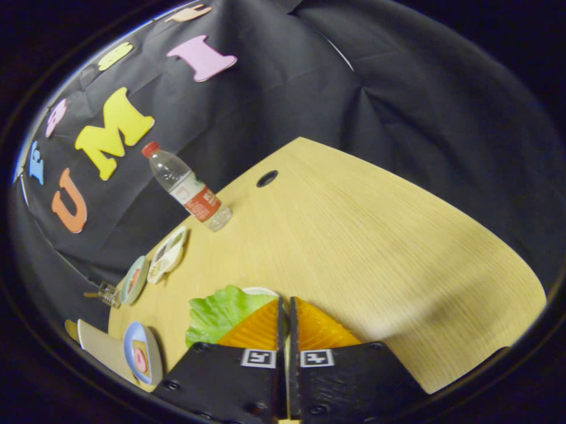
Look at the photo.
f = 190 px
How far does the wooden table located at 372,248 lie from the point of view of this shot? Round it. about 16 cm
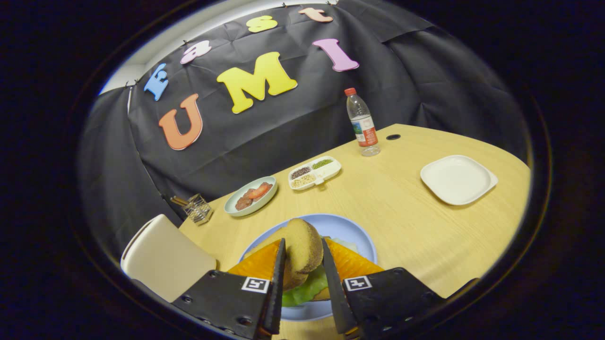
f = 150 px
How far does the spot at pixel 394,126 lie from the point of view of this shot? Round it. about 73 cm
